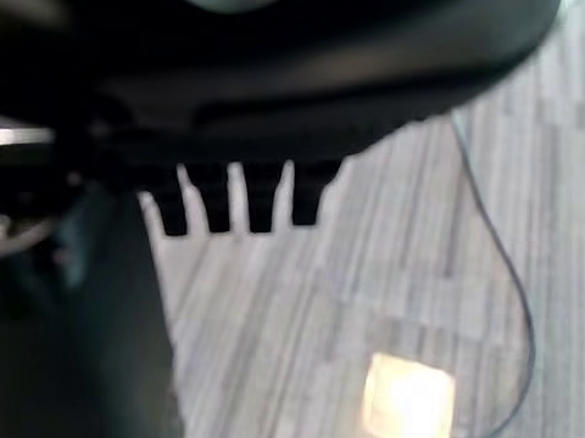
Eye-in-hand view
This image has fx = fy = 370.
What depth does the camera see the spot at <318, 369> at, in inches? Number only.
23.2
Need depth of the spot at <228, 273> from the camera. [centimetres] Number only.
68.9
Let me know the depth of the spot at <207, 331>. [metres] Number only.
0.635
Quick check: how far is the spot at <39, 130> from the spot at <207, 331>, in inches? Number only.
24.6
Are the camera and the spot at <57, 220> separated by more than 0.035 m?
Yes.
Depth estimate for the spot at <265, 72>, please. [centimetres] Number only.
5.0
